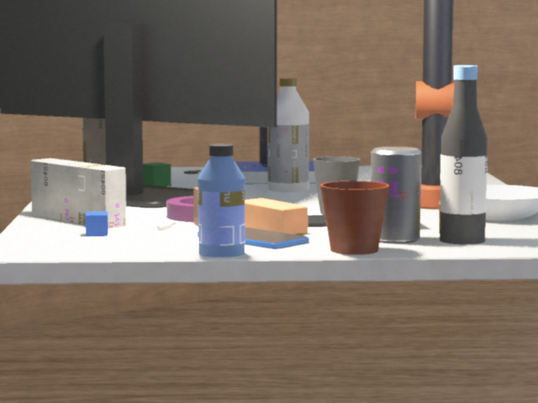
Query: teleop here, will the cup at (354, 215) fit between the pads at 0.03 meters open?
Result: no
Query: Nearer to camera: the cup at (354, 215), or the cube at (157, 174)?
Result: cup
